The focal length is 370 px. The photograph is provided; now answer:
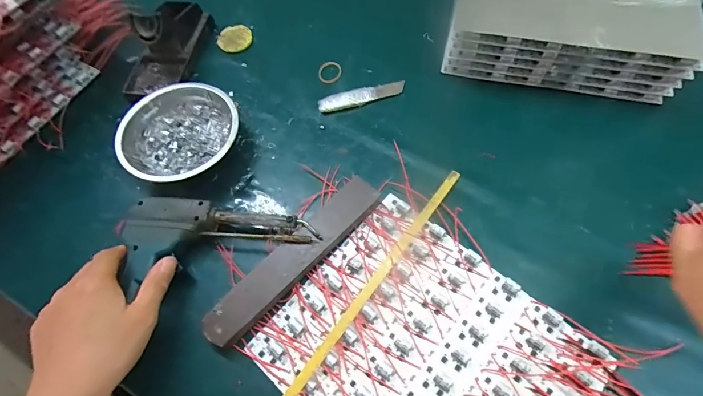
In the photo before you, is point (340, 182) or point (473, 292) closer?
point (473, 292)

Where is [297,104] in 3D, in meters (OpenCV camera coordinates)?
(-0.066, -0.112, 0.447)

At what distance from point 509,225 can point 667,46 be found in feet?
0.76

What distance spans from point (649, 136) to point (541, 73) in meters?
0.13

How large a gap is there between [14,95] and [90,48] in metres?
0.11

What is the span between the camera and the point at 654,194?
37.5 centimetres

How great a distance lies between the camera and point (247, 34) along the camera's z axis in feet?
1.64

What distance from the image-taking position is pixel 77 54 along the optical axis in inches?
18.85

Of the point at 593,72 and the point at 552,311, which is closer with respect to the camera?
the point at 552,311

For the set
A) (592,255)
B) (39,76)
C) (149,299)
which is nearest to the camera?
(149,299)

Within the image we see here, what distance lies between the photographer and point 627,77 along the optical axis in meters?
0.40

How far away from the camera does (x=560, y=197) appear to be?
14.79 inches

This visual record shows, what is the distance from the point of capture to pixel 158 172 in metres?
0.40

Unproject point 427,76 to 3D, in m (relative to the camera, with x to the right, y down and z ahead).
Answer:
(0.091, -0.146, 0.453)

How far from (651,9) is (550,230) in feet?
0.81

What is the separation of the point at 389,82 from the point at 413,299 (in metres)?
0.26

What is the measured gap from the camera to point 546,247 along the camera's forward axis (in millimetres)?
358

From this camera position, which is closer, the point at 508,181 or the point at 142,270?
the point at 142,270

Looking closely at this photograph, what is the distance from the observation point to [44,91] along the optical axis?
0.46 meters

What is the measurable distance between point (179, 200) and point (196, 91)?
0.14 meters

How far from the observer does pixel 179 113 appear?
43.3 cm

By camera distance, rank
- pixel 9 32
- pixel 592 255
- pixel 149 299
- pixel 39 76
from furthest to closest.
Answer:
pixel 39 76 → pixel 9 32 → pixel 592 255 → pixel 149 299

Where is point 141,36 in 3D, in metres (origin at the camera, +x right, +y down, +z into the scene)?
(-0.250, -0.192, 0.440)
